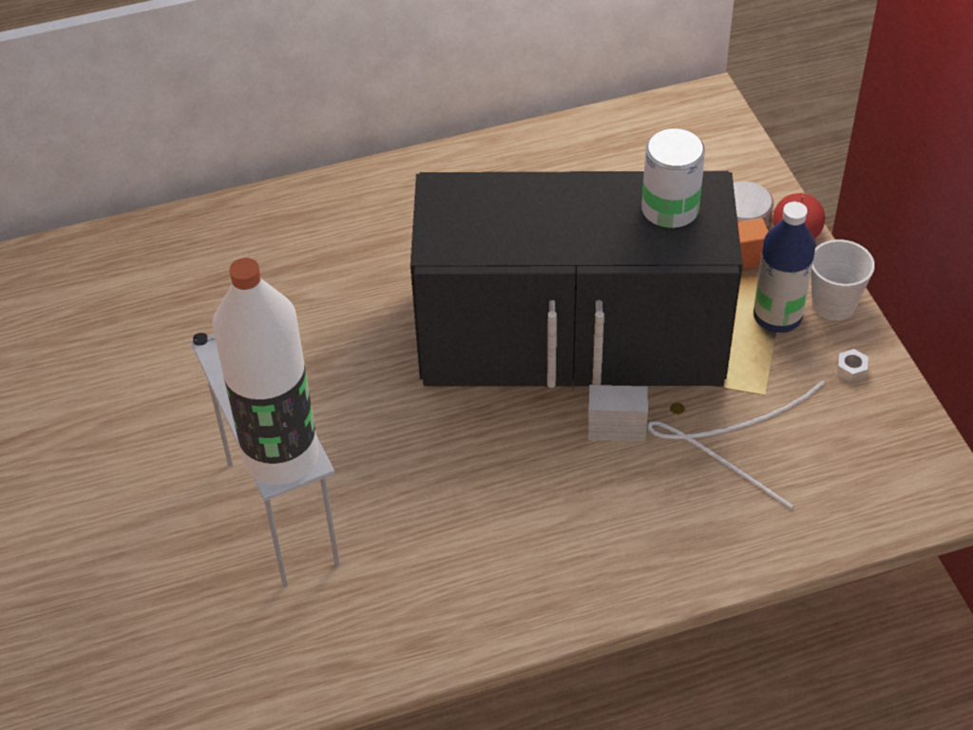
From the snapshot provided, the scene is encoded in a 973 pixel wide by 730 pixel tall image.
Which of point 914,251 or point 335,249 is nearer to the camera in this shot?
point 335,249

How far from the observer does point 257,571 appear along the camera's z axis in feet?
6.751

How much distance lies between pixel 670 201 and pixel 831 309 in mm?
353

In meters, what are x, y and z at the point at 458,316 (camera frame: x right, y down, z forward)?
(-0.036, -0.062, 2.129)

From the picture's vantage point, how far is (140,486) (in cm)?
214.8

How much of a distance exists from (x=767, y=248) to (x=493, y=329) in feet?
1.266

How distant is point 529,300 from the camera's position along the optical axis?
2.103m

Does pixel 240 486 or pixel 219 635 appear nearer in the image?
pixel 219 635

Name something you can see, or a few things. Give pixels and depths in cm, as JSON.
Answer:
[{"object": "block", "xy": [618, 413], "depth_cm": 213.2}]

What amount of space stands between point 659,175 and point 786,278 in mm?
277

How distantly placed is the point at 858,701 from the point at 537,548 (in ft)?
3.199

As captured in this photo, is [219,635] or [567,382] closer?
[219,635]

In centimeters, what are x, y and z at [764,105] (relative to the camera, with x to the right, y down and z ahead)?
(63.9, -59.8, 377.0)

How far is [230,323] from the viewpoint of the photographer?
1.683 meters

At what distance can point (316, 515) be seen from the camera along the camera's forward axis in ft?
6.925

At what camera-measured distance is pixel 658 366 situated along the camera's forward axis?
2199 mm

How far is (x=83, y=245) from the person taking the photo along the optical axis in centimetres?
243.5

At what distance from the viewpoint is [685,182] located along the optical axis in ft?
6.716
